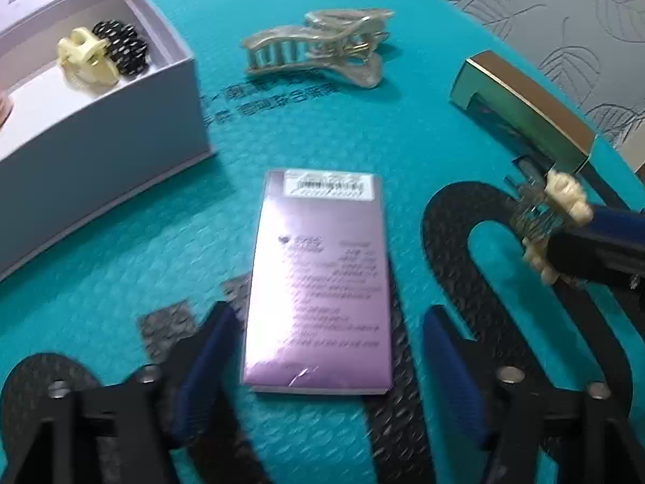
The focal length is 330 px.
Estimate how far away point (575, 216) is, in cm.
9.6
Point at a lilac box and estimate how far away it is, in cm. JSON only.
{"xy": [320, 307], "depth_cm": 11.2}
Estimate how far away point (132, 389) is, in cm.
6.4
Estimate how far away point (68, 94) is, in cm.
18.0
